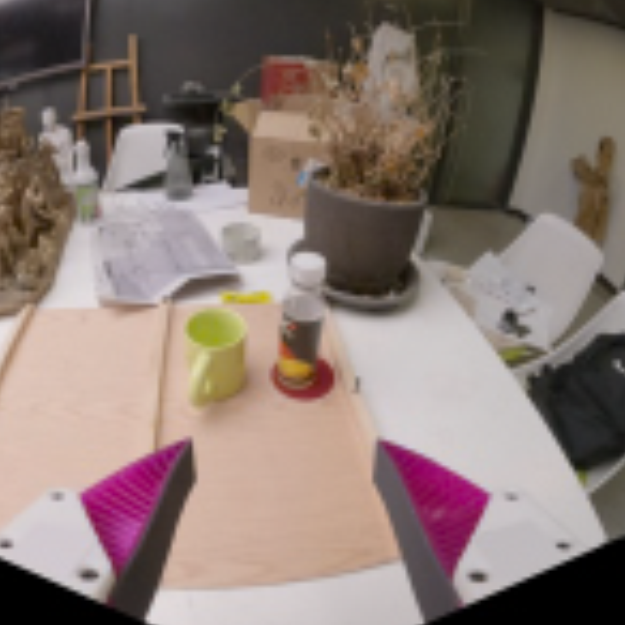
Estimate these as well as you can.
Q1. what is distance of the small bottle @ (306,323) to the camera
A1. About 17 in

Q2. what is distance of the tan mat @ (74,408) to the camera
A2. About 16 in

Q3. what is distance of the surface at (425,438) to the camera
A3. About 19 in

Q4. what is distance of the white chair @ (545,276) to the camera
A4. About 50 in

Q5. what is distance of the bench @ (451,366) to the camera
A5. About 23 in

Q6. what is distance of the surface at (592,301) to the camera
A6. About 101 in

